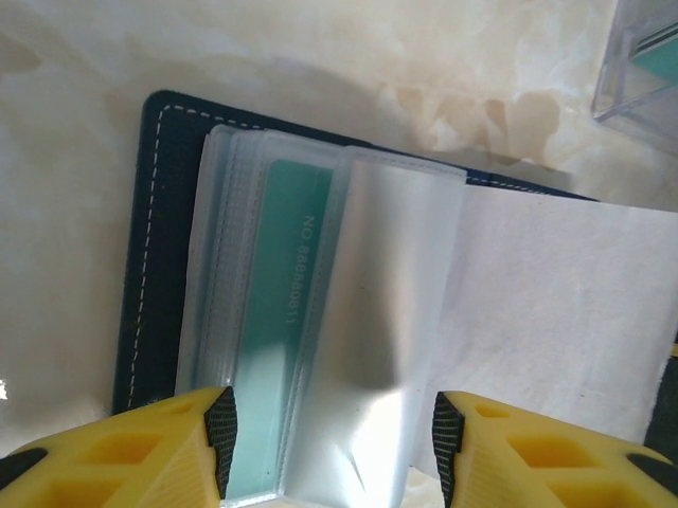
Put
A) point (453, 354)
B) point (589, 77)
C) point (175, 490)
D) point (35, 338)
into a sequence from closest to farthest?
point (175, 490) < point (35, 338) < point (453, 354) < point (589, 77)

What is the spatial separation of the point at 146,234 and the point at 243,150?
0.097 feet

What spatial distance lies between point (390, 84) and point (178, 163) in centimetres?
6.2

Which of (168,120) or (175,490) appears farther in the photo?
(168,120)

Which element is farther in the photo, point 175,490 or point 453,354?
point 453,354

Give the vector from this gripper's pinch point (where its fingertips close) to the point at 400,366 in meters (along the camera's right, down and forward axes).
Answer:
(0.016, -0.008, 0.006)

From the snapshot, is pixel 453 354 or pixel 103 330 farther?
pixel 453 354

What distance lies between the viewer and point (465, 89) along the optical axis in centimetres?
13.0

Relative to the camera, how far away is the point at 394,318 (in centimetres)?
9.7

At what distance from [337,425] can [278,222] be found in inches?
2.02

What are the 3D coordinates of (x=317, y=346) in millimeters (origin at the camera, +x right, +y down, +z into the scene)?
(-3, 21, 99)

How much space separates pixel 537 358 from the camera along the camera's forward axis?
0.395 ft

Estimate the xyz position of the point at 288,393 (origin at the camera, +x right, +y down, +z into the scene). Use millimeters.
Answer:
(-11, 33, 102)

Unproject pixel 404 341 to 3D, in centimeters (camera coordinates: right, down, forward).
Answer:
(1.7, 2.0, 9.9)

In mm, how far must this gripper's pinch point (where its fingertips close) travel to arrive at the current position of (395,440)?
23

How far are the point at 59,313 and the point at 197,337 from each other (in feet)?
0.098

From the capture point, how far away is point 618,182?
0.184m

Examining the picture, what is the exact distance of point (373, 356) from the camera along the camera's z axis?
98 millimetres

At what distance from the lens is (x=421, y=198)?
9.3 centimetres

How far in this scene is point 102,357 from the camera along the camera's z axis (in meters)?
0.097

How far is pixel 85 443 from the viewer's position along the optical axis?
2.57 inches

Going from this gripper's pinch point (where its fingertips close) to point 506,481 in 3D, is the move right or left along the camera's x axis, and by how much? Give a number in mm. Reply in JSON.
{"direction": "right", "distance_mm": 24}

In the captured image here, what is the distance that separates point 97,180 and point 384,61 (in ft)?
0.259

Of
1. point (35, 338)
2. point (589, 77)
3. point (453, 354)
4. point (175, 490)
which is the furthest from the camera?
point (589, 77)

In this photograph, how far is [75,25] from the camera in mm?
81

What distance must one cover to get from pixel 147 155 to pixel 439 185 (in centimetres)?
6.5

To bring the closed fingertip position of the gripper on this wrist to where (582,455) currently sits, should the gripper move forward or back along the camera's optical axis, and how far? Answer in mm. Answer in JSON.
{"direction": "back", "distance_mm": 29}
